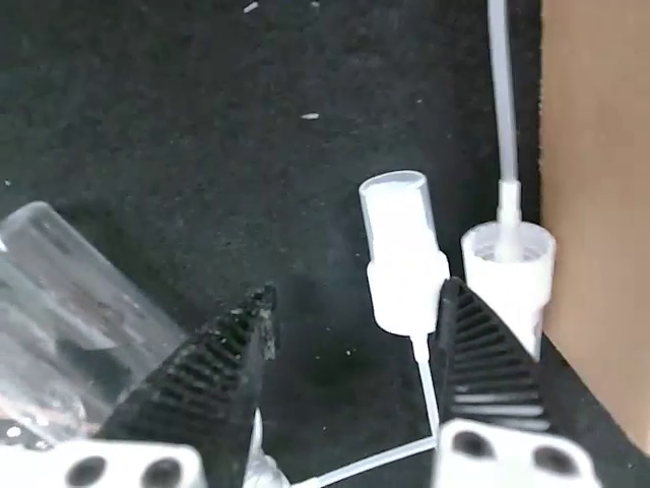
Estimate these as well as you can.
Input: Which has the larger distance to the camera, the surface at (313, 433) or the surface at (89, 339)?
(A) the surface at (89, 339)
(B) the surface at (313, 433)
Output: B
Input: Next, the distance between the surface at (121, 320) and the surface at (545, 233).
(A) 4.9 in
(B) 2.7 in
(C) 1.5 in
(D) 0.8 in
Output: A
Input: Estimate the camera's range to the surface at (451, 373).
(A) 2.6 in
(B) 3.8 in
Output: B
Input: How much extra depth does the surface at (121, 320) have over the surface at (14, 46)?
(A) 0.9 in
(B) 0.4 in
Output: A
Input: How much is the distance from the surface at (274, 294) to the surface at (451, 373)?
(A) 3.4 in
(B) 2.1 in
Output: B
